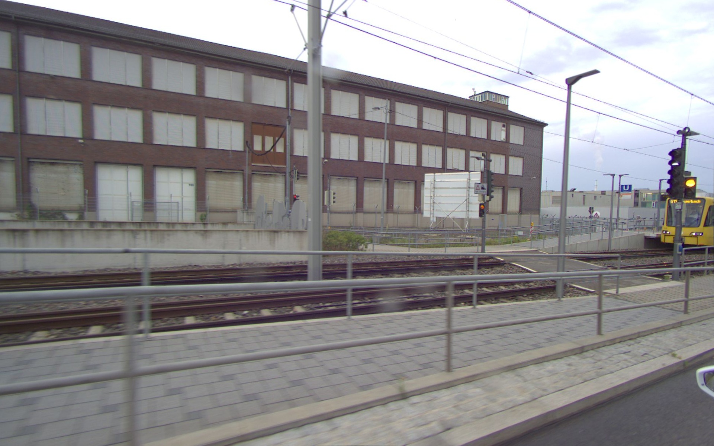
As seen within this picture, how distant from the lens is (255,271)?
389 inches

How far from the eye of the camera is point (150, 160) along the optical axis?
1216 inches

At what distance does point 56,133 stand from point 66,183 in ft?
11.9

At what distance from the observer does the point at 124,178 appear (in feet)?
100

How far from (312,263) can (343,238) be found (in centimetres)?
530

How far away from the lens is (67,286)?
7.57 meters

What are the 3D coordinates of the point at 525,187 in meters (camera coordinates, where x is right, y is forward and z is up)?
(25.11, 55.58, 5.59)

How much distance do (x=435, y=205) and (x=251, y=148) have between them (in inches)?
743

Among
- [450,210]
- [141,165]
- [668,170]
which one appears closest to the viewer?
[668,170]

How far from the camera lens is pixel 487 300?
805 centimetres

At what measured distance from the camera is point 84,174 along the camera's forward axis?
28.9 metres

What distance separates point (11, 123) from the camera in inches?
1057

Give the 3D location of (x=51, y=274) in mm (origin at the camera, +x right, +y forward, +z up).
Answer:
(-7251, 8626, -1092)

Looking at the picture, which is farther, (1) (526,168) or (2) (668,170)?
(1) (526,168)

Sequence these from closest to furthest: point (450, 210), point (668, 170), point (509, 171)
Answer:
point (668, 170) < point (450, 210) < point (509, 171)

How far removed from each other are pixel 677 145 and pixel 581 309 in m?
7.80

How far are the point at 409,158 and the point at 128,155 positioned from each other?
94.3 feet

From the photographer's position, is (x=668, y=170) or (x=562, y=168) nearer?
(x=562, y=168)

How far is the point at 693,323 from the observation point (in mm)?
5143

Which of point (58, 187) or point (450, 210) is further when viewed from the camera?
point (58, 187)

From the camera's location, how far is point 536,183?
188 feet

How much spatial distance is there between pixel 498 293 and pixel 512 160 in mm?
50312

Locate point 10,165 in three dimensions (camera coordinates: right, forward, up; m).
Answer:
(-25.90, 27.20, 4.26)
